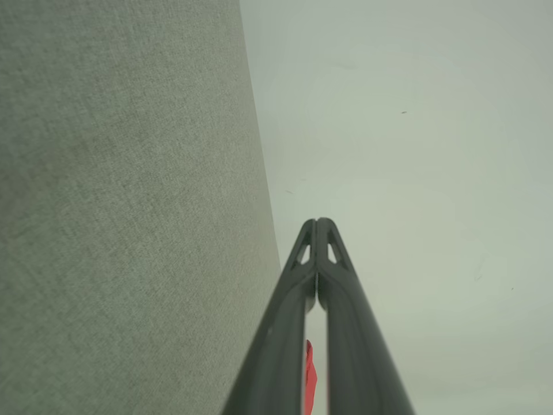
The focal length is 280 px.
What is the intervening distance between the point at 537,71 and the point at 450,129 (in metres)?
0.130

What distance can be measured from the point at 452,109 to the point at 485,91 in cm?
4.8

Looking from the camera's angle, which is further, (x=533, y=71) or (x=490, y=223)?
(x=490, y=223)

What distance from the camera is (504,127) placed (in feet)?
1.163

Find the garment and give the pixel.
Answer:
[310,377]

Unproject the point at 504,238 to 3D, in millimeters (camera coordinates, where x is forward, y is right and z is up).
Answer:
(406, 371, -50)

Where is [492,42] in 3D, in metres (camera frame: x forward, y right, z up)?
(0.330, 0.280, 0.217)

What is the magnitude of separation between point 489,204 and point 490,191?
2.3 centimetres

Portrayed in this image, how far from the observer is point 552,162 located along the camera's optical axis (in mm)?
353

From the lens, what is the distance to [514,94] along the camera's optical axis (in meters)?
0.341

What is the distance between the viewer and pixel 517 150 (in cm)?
35.9

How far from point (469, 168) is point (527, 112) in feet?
0.340

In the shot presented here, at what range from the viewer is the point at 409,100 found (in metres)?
0.382

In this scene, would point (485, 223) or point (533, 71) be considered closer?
point (533, 71)

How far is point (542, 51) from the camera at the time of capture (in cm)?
31.7

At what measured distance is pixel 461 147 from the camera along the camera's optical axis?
0.373 metres

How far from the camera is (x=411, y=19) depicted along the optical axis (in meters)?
0.354
